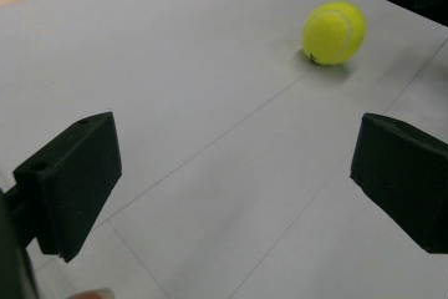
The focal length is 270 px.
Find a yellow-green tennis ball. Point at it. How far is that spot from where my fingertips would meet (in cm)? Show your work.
Where the fingertips would meet: pixel (231, 137), depth ≈ 10.8 cm
Yellow-green tennis ball: pixel (335, 23), depth ≈ 27.6 cm
Ahead = object depth - fingertip depth = 27.6 - 10.8 = 16.8 cm
Right of the fingertips ≈ 11.5 cm
Down from the fingertips ≈ -12.6 cm
Distance = sqrt(ahead^2 + right^2 + down^2) = sqrt(16.8^2 + 11.5^2 + (-12.6)^2) = 23.9 cm
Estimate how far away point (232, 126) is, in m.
0.25
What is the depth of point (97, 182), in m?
0.08
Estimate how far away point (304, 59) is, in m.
0.33
